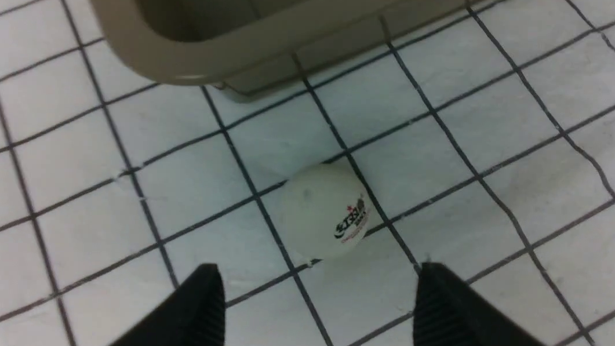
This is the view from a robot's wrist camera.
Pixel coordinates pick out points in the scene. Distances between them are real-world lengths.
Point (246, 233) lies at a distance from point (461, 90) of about 14.1 centimeters.
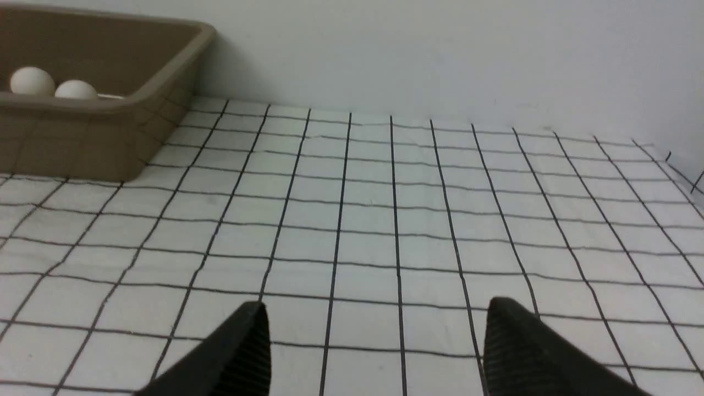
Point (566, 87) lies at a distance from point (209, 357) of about 56.0 centimeters.
